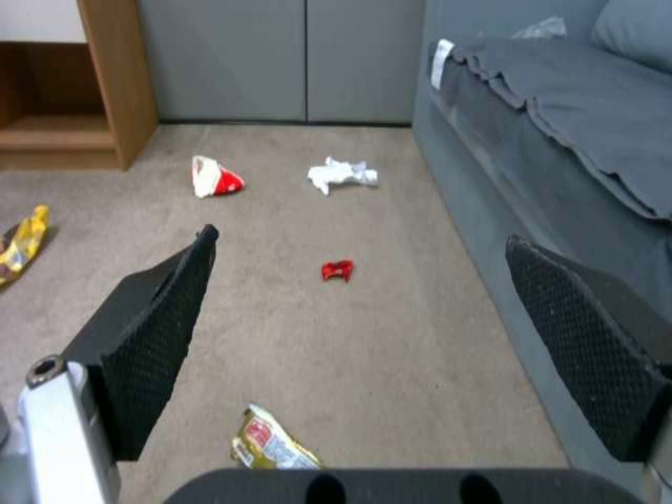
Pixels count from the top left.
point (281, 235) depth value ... 831 mm
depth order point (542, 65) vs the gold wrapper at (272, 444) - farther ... Point (542, 65)
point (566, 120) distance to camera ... 482 mm
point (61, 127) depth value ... 1036 mm
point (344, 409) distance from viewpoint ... 533 mm
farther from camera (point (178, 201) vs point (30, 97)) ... Point (30, 97)
